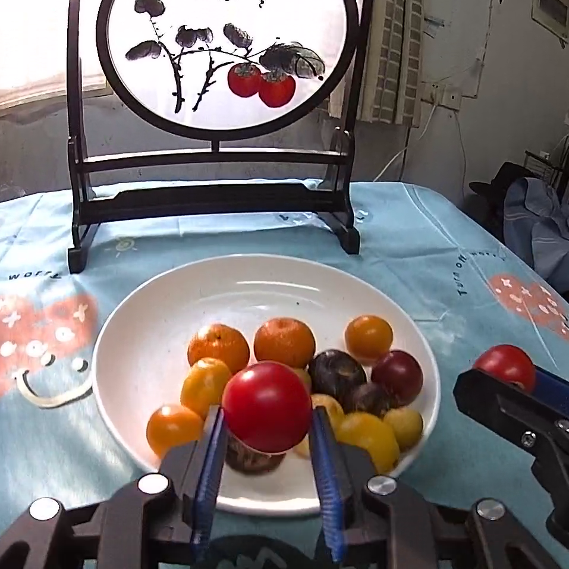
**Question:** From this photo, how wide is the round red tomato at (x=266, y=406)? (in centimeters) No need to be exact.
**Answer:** 3 centimeters.

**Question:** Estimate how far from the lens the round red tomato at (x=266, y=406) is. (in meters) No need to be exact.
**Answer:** 0.11 meters.

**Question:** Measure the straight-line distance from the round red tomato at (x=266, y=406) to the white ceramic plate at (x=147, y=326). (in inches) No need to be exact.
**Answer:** 8 inches.

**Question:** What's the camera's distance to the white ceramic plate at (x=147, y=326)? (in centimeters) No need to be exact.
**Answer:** 29 centimeters.

